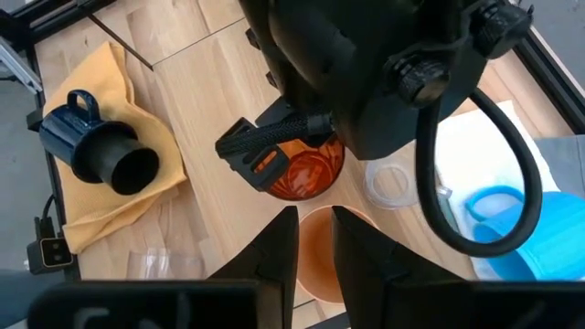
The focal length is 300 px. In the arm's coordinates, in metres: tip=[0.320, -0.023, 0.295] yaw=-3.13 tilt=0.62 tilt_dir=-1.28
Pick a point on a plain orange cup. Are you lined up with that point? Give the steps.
Plain orange cup: at (317, 281)
Going straight down, the gripper lands at: (343, 232)
Gap right in the image: about -0.017 m
Gap up in the image: about -0.042 m
Image right, in the arm's axes = (cos(yaw), sin(yaw)) = (cos(-3.13), sin(-3.13)) = (-1.000, -0.012)
Image up, in the arm's axes = (-sin(yaw), cos(yaw)) = (0.012, -1.000)
Move = gap right * image right + gap up * image up = -0.017 * (-1.000, -0.012) + (-0.042) * (0.012, -1.000) = (0.016, 0.042) m
Goal = tip + move = (0.320, -0.023) + (0.016, 0.042) = (0.336, 0.019) m
Length of the move = sqrt(0.016^2 + 0.042^2) = 0.045 m
Lined up (within 0.02 m)? 0.045 >= 0.02, so no
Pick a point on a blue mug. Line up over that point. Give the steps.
Blue mug: at (547, 259)
Going straight down, the gripper lands at: (343, 232)
Gap right in the image: about 0.185 m
Gap up in the image: about -0.027 m
Image right, in the arm's axes = (cos(yaw), sin(yaw)) = (cos(-3.13), sin(-3.13)) = (-1.000, -0.012)
Image up, in the arm's axes = (-sin(yaw), cos(yaw)) = (0.012, -1.000)
Move = gap right * image right + gap up * image up = 0.185 * (-1.000, -0.012) + (-0.027) * (0.012, -1.000) = (-0.185, 0.025) m
Goal = tip + move = (0.320, -0.023) + (-0.185, 0.025) = (0.135, 0.002) m
Length of the move = sqrt((-0.185)^2 + 0.025^2) = 0.187 m
Lined up to begin with (within 0.02 m)? 0.187 >= 0.02, so no
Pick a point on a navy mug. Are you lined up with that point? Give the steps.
Navy mug: at (94, 143)
Going straight down, the gripper lands at: (343, 232)
Gap right in the image: about -0.332 m
Gap up in the image: about 0.119 m
Image right, in the arm's axes = (cos(yaw), sin(yaw)) = (cos(-3.13), sin(-3.13)) = (-1.000, -0.012)
Image up, in the arm's axes = (-sin(yaw), cos(yaw)) = (0.012, -1.000)
Move = gap right * image right + gap up * image up = -0.332 * (-1.000, -0.012) + 0.119 * (0.012, -1.000) = (0.333, -0.115) m
Goal = tip + move = (0.320, -0.023) + (0.333, -0.115) = (0.653, -0.138) m
Length of the move = sqrt(0.333^2 + (-0.115)^2) = 0.352 m
Lined up (within 0.02 m)? 0.352 >= 0.02, so no
